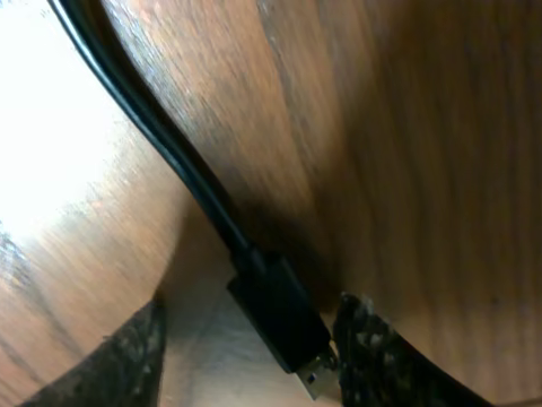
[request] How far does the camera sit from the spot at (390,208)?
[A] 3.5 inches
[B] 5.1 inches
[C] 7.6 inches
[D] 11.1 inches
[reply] A
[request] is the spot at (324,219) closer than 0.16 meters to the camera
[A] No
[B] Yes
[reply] B
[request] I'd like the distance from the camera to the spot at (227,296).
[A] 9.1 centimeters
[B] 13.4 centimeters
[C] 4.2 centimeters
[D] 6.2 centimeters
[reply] A
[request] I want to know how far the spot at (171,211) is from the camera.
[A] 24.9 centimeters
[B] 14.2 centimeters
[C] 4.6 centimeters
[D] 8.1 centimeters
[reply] D
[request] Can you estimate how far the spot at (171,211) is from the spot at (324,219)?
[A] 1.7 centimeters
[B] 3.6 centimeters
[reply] B
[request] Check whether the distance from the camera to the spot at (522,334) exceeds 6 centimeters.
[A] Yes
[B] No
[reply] A
